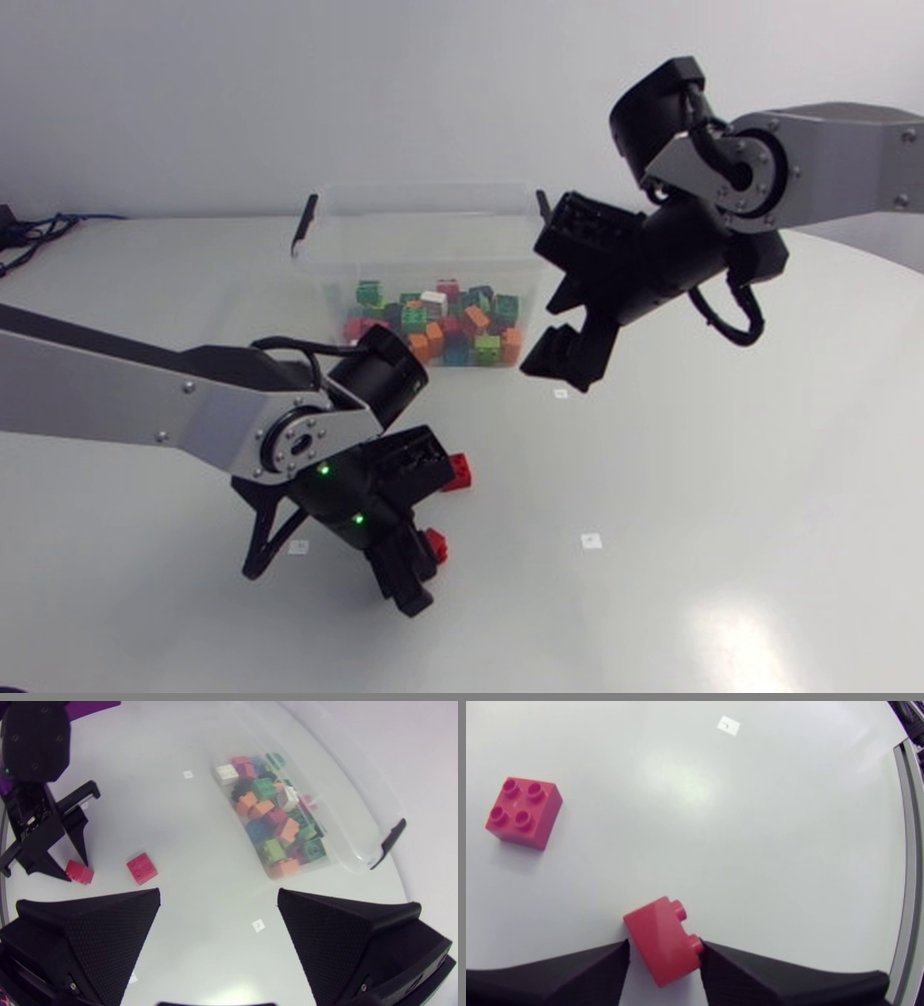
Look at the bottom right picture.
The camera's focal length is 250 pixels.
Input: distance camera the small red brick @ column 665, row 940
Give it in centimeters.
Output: Around 9.7 centimeters.
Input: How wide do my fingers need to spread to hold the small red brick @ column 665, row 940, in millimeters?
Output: Around 20 millimeters.
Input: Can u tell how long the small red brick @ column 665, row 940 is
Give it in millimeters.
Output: Around 32 millimeters.
